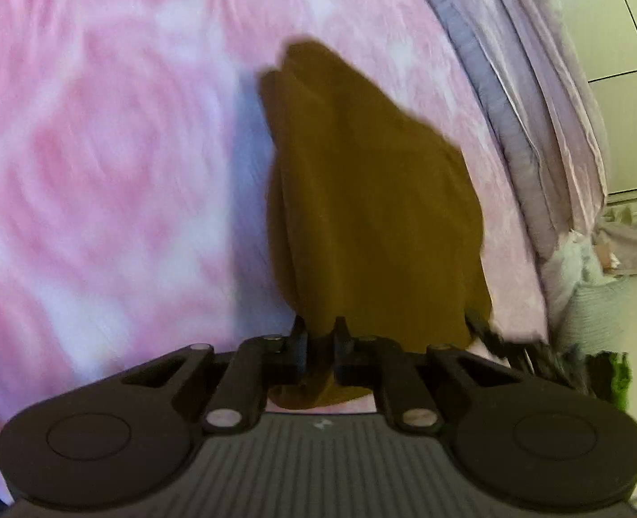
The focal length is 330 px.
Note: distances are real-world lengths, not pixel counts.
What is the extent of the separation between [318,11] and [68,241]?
0.917 feet

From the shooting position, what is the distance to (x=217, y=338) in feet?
0.510

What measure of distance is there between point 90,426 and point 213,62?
18.9cm

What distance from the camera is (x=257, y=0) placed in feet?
0.640

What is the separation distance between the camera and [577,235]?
57.5 centimetres

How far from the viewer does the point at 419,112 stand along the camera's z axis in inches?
14.14

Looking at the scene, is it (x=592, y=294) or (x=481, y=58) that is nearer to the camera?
(x=481, y=58)

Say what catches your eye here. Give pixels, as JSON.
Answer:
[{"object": "brown garment", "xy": [368, 208]}]

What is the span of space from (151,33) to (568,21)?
28.83 inches

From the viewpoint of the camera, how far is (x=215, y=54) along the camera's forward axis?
0.167 meters

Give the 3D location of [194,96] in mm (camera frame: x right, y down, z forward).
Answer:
(-67, -87, 157)

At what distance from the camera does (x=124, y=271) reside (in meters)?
0.127

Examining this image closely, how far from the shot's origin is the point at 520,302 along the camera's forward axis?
616 mm

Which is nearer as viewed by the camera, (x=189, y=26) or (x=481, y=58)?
(x=189, y=26)

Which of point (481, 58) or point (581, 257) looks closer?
point (481, 58)

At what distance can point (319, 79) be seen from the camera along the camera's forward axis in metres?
0.204

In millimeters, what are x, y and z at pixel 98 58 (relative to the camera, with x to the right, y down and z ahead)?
(-109, -97, 116)

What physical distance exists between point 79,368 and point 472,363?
143 mm
